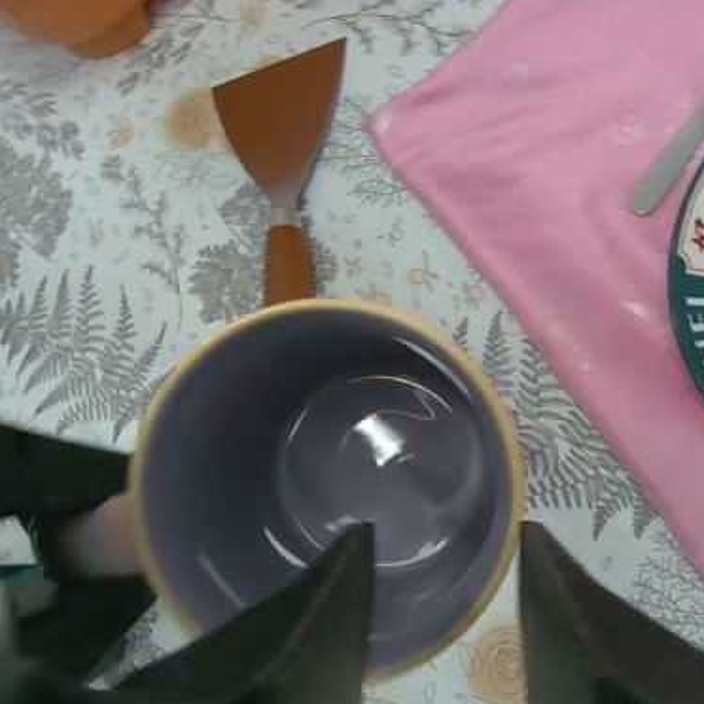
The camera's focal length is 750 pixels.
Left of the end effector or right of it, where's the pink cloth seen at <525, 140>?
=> right
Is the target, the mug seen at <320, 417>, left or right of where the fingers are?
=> left
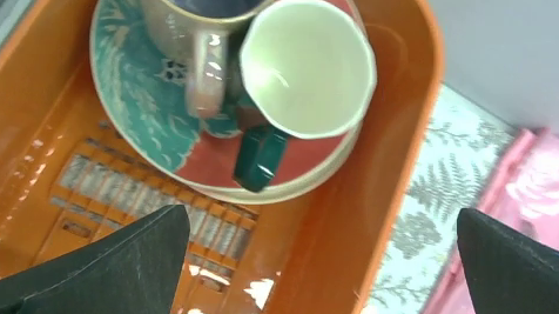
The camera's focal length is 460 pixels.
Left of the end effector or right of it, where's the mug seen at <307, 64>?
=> left
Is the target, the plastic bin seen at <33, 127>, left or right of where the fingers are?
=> left
